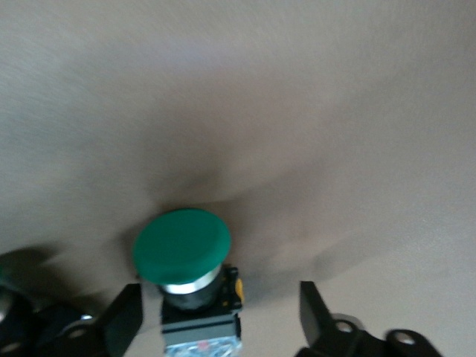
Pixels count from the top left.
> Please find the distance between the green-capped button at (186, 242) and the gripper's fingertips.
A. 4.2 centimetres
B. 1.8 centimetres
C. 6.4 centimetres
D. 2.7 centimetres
C.
